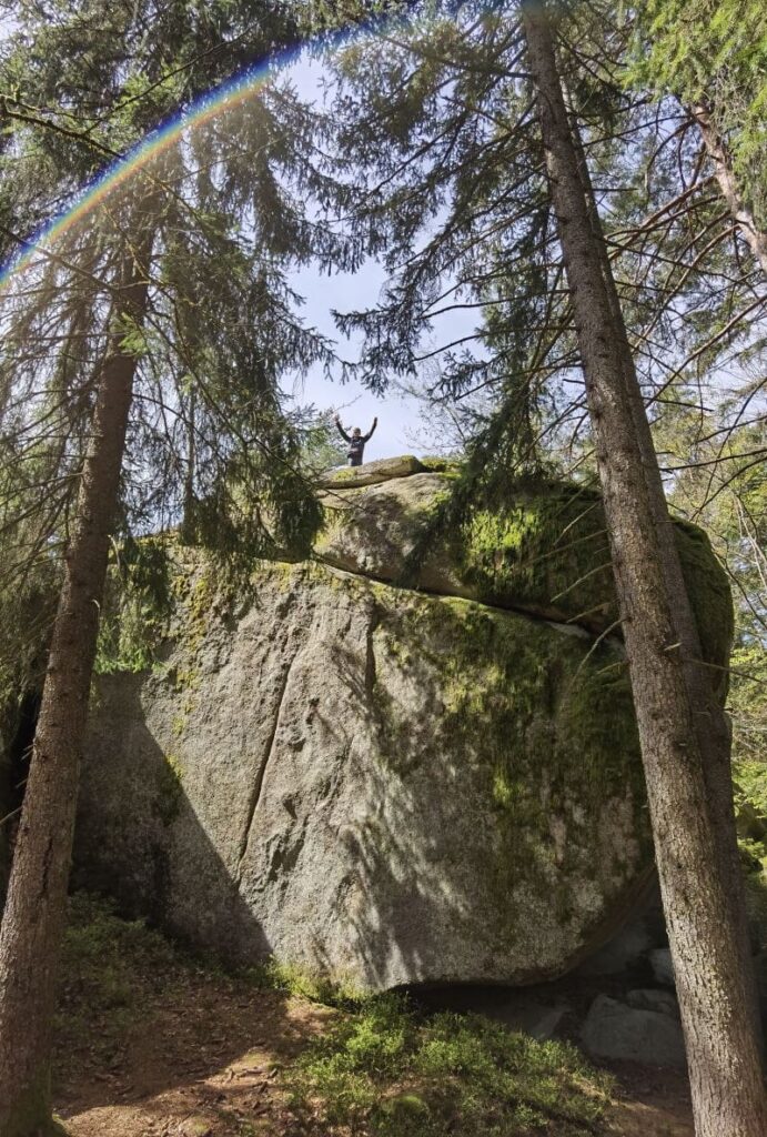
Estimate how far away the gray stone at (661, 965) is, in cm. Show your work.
Edges: (660, 947), (669, 987)
Physical span ≈ 39.9 cm
Apparent span = sqrt((669 - 660)^2 + (987 - 947)^2) = 41 px
Focal length ≈ 700 px
Depth = focal length * physical span / apparent span = 700 * 39.9 / 41 = 681.2 cm
